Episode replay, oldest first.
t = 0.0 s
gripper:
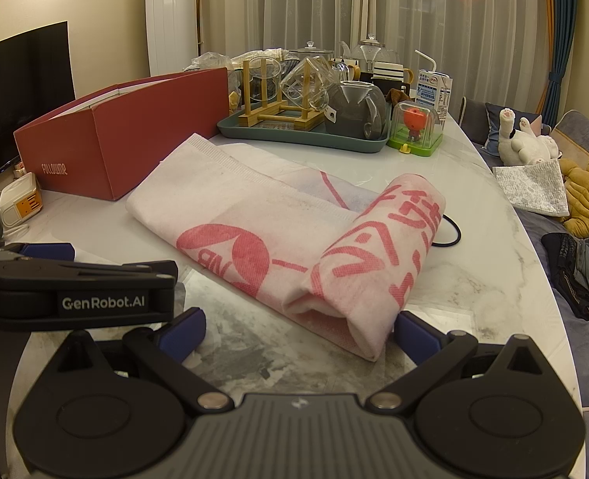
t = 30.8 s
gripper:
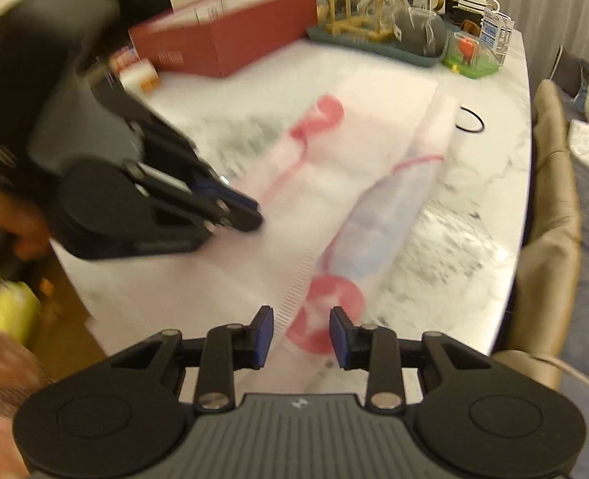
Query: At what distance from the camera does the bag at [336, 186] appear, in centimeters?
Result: Looks like 23.5 centimeters.
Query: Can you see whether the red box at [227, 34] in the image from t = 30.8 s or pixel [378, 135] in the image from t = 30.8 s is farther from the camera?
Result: The red box at [227, 34] in the image from t = 30.8 s is further.
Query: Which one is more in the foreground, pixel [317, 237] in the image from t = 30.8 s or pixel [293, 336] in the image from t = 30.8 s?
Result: It looks like pixel [293, 336] in the image from t = 30.8 s is nearer.
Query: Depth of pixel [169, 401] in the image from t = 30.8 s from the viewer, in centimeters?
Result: About 5.2 centimeters from the camera.
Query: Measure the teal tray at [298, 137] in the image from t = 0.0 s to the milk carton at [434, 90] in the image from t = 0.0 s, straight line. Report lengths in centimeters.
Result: Somewhere around 19.8 centimeters.
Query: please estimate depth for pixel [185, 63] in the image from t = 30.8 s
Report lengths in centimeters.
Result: 39.2 centimeters.
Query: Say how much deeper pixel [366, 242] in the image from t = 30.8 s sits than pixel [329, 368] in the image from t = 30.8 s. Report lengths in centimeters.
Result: Estimated 4.1 centimeters.
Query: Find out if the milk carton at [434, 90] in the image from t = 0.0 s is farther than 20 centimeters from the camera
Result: yes
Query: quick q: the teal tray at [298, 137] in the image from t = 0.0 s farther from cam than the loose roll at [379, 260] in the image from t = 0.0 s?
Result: yes
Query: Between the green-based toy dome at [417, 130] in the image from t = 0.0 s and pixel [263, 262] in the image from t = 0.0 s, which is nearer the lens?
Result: It looks like pixel [263, 262] in the image from t = 0.0 s is nearer.
